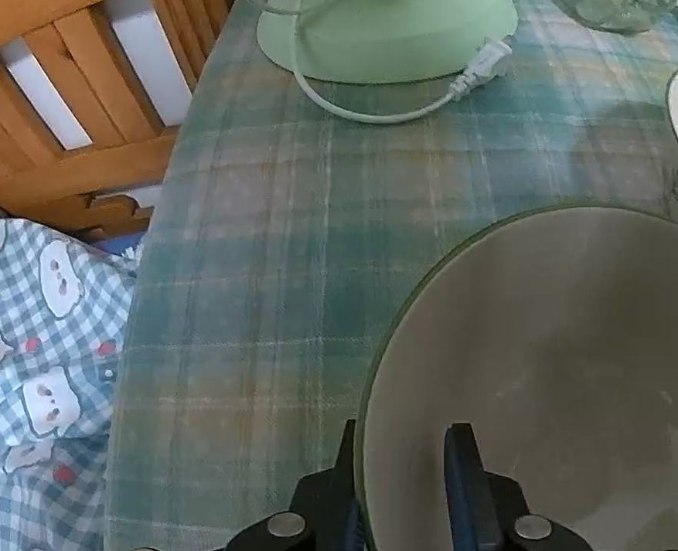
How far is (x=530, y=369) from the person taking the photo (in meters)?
0.14

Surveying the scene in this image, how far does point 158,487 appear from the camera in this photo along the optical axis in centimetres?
16.3

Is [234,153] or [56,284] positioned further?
[56,284]

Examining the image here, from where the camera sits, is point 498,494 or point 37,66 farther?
point 37,66

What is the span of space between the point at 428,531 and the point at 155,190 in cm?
61.5

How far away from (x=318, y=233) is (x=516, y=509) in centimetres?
15.0

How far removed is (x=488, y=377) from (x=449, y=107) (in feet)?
0.52

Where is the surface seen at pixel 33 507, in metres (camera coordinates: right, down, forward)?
(-0.287, 0.198, 0.328)

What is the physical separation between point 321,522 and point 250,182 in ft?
0.58

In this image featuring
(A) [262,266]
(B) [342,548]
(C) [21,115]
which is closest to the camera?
(B) [342,548]

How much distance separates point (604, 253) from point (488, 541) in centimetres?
8.7

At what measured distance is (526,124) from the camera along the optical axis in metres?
0.22

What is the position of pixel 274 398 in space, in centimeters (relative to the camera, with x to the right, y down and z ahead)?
(-2.5, 4.6, 17.5)

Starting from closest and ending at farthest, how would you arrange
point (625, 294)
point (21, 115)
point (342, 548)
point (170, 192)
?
point (342, 548) < point (625, 294) < point (170, 192) < point (21, 115)

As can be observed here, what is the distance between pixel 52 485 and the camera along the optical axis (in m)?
0.34

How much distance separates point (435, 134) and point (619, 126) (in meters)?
0.10

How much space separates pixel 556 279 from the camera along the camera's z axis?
12.4 centimetres

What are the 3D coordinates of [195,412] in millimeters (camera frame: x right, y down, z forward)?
(-58, 52, 176)

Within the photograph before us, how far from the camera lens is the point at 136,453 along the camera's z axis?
171 mm

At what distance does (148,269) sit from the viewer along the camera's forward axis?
0.21 metres

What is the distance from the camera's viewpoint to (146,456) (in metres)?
0.17

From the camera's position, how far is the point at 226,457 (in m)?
0.17

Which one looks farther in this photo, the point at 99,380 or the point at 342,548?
the point at 99,380
